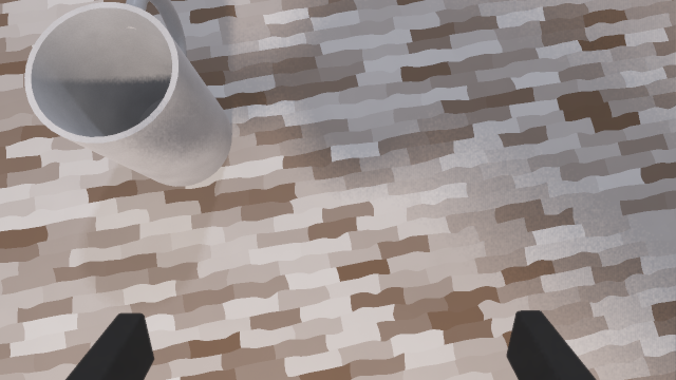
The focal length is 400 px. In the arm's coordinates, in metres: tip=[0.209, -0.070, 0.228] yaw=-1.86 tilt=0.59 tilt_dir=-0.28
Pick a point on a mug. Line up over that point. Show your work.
Mug: pixel (120, 87)
Where the gripper would land: (331, 294)
Gap right in the picture: about -0.135 m
Gap up in the picture: about 0.132 m
Picture right, in the arm's axes = (cos(yaw), sin(yaw)) = (cos(-1.86), sin(-1.86)) = (-0.285, -0.958)
Picture up, in the arm's axes = (-sin(yaw), cos(yaw)) = (0.958, -0.285)
Move = gap right * picture right + gap up * picture up = -0.135 * (-0.285, -0.958) + 0.132 * (0.958, -0.285) = (0.165, 0.092) m
Goal = tip + move = (0.209, -0.070) + (0.165, 0.092) = (0.374, 0.022) m
Distance to move = sqrt(0.165^2 + 0.092^2) = 0.189 m
Lined up already (within 0.02 m)? 0.189 >= 0.02, so no
